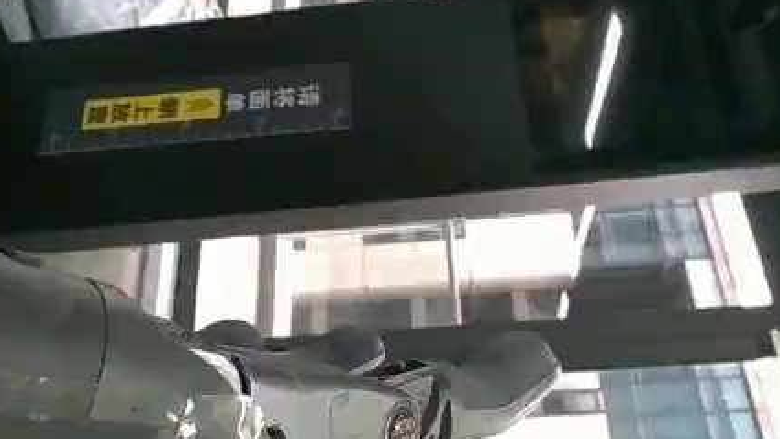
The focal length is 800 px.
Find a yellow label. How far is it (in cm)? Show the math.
Pixel: (162, 109)
Edges: (82, 116), (221, 104)
Size in pixels = √((221 − 82)² + (116 − 104)²) = 140 px
Physical size ≈ 9.2 cm
Distance from the camera = focal length × physical size / size in pixels = 800 × 9.2 / 140 = 52.6 cm
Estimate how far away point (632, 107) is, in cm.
46.0
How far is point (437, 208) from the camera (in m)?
0.460
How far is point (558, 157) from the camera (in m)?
0.452
